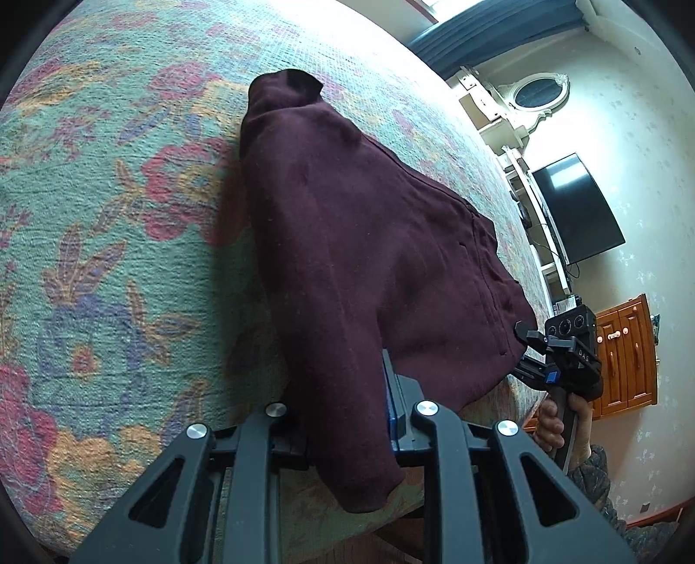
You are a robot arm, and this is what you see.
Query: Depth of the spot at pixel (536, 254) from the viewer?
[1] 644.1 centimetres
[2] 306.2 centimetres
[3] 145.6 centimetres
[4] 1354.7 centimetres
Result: [3] 145.6 centimetres
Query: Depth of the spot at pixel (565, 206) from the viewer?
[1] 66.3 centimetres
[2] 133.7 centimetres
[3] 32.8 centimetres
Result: [2] 133.7 centimetres
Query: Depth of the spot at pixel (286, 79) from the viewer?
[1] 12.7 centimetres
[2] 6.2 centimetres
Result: [1] 12.7 centimetres
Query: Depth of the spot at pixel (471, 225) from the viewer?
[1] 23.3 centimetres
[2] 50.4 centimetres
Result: [1] 23.3 centimetres
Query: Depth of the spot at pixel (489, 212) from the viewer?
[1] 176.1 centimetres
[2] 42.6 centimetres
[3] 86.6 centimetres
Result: [2] 42.6 centimetres
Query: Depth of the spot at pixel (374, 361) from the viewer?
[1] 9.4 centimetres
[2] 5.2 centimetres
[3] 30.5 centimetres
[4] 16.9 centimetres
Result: [1] 9.4 centimetres
